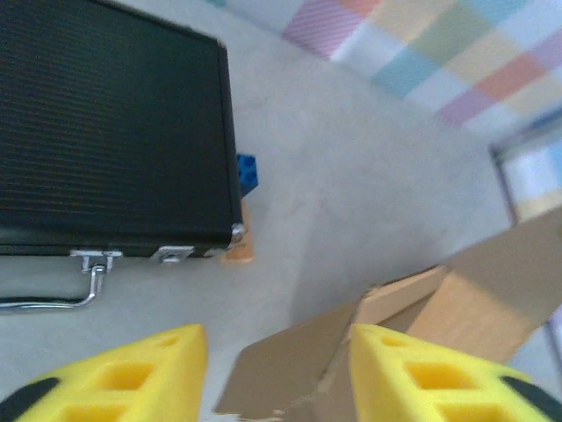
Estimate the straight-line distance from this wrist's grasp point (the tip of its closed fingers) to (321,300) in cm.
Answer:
28.8

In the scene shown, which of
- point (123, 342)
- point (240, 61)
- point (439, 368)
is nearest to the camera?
point (439, 368)

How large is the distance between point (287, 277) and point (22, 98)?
26.3 centimetres

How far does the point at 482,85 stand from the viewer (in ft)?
1.981

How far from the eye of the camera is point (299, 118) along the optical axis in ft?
1.481

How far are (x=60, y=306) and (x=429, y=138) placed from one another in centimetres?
61.0

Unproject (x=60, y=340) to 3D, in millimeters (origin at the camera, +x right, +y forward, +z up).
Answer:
(-151, 238, -90)

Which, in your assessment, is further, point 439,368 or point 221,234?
point 221,234

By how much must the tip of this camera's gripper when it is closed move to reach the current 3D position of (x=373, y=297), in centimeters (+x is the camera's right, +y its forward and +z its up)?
(4.4, 6.6, -0.4)

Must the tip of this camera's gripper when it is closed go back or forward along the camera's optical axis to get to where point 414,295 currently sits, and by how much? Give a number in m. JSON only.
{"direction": "forward", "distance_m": 0.090}

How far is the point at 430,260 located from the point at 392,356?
47.5 cm

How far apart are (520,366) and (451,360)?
61.7 cm

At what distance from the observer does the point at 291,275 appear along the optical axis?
1.182ft

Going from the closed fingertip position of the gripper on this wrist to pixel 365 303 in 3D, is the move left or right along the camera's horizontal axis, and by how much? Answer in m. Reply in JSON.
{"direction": "right", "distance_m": 0.040}

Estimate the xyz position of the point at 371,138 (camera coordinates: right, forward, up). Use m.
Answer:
(0.146, 0.523, 0.112)

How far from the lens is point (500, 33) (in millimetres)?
504

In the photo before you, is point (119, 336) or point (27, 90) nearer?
point (27, 90)

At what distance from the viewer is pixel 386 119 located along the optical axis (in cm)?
56.6

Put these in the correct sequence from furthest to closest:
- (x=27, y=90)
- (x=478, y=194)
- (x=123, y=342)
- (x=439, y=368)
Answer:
(x=478, y=194) → (x=123, y=342) → (x=27, y=90) → (x=439, y=368)

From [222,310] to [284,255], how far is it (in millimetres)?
91

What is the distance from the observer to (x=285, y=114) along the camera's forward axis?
43.9cm

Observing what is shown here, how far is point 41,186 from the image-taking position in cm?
20.5

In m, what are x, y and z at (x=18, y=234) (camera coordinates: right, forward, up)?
(-0.149, 0.197, -0.013)

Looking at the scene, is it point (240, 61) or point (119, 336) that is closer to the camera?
point (119, 336)

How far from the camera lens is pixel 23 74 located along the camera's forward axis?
0.220m

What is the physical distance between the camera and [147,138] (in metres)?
0.252

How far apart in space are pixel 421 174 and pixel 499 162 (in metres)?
0.362
